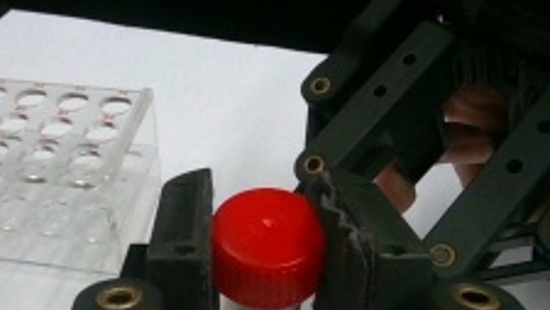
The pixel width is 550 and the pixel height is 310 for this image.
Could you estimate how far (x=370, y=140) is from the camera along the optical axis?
13.9 cm

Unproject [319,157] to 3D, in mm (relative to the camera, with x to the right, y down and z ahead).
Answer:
(11, 1, 137)

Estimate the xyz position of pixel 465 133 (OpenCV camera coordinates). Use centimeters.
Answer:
(5.9, -0.7, 17.5)

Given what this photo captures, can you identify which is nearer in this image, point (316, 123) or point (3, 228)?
point (316, 123)

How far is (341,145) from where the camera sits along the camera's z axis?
0.137 meters

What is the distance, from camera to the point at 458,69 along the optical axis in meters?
0.149

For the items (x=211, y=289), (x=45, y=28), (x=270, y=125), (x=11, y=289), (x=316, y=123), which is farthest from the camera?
(x=45, y=28)

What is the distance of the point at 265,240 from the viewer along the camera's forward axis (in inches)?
3.38

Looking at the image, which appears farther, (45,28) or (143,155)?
(45,28)

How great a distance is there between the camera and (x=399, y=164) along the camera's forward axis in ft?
0.513

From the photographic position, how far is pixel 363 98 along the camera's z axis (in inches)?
5.55

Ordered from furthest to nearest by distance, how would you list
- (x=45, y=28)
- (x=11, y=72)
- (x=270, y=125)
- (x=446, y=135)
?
(x=45, y=28)
(x=11, y=72)
(x=270, y=125)
(x=446, y=135)

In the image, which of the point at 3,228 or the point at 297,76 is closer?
the point at 3,228

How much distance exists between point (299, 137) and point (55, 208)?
17.4 cm

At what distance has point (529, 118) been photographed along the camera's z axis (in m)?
0.121

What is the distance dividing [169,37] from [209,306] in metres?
0.436

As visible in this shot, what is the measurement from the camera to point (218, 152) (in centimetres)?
36.5

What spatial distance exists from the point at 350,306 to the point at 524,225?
52mm

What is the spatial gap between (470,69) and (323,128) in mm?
41

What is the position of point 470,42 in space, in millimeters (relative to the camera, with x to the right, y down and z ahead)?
(48, -28, 142)

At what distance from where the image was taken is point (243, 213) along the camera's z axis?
90mm

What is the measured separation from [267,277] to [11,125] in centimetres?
23.2

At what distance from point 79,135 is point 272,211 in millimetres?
196
